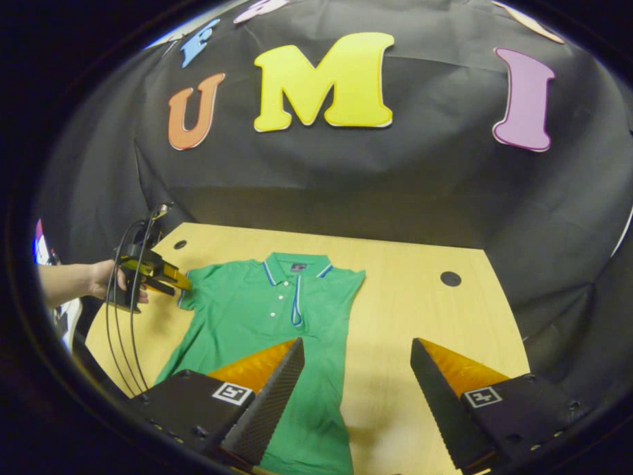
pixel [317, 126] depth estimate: 18 inches
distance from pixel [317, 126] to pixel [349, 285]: 16 inches
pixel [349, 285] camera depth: 18 inches
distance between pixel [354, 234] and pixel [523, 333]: 31 inches
